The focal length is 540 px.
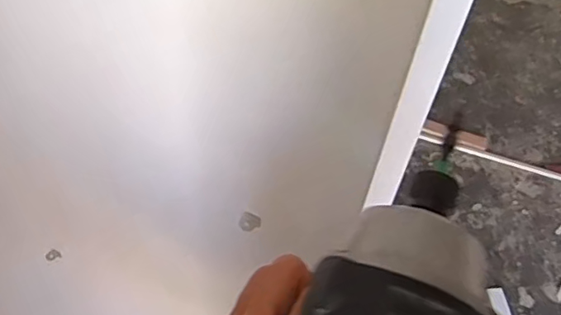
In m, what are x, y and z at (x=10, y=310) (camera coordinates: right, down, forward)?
(-0.615, 0.349, 1.248)

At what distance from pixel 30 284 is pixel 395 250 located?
1.299m

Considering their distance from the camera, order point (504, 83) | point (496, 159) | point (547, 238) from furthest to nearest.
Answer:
point (504, 83)
point (496, 159)
point (547, 238)

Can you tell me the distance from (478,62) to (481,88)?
0.174 metres

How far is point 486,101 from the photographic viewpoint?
212.6 centimetres

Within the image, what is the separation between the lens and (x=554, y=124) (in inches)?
81.52

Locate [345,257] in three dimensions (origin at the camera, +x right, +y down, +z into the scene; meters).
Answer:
(0.021, 0.032, 0.173)

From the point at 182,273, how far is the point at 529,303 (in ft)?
4.449

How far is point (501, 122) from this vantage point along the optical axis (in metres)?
2.076

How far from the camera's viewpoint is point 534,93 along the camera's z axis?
7.157ft

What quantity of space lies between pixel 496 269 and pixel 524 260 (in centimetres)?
11.0

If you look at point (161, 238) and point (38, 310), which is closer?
point (161, 238)

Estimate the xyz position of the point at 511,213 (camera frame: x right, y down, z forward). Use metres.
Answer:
(0.788, 0.192, 1.830)

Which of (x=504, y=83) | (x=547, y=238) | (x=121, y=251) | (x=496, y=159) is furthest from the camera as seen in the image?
(x=504, y=83)

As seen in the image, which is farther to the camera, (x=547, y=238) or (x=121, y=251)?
(x=547, y=238)

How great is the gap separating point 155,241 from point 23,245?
32.59 inches

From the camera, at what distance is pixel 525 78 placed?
2233mm

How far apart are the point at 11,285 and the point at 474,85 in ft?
5.869

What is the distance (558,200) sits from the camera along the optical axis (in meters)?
1.853

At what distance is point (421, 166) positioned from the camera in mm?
1942

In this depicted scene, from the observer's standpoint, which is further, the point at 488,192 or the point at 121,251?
the point at 488,192

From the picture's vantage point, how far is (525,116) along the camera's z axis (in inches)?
82.51

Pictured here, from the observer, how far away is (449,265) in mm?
170
